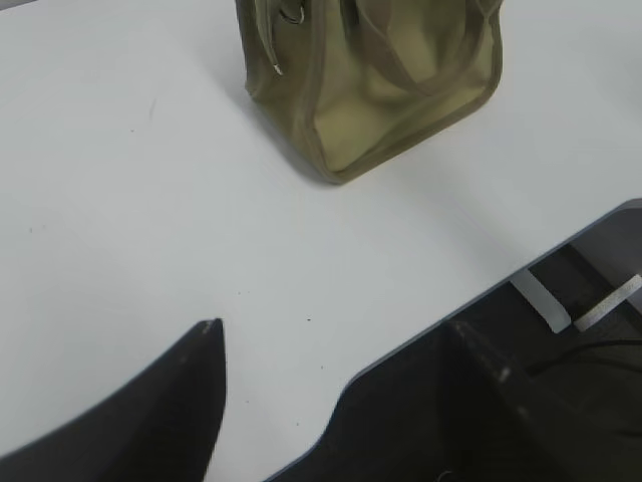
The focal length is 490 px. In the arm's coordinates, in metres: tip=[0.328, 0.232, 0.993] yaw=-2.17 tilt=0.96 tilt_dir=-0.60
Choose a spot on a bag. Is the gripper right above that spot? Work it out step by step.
Bag: at (401, 90)
Going straight down, the gripper lands at: (326, 479)
Offset right in the image ≈ 0.064 m
Offset up in the image ≈ 0.289 m
Image right, in the arm's axes = (cos(yaw), sin(yaw)) = (cos(-2.17), sin(-2.17)) = (-0.564, -0.826)
Image up, in the arm's axes = (-sin(yaw), cos(yaw)) = (0.826, -0.564)
Move = offset right × image right + offset up × image up = 0.064 × (-0.564, -0.826) + 0.289 × (0.826, -0.564) = (0.203, -0.216) m
New position = tip + move = (0.328, 0.232) + (0.203, -0.216) = (0.531, 0.016) m
Distance to move = √(0.203² + (-0.216)²) = 0.296 m
Lined up (within 0.02 m)? 0.296 ≥ 0.02, so no
